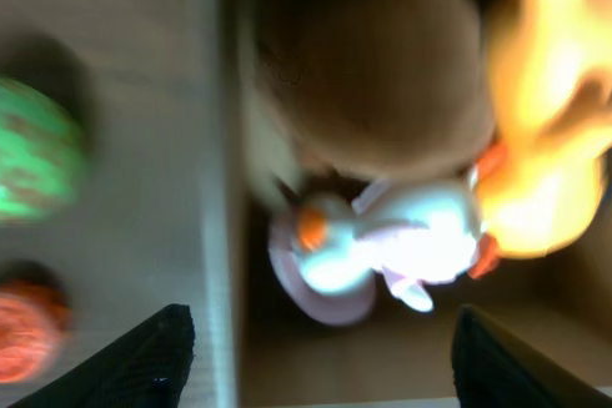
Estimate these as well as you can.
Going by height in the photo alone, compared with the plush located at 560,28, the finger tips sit lower.
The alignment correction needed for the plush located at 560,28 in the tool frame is 0.092m to the right and 0.059m up.
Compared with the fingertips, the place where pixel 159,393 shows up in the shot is lower.
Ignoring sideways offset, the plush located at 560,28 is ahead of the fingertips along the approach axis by 0.089m.
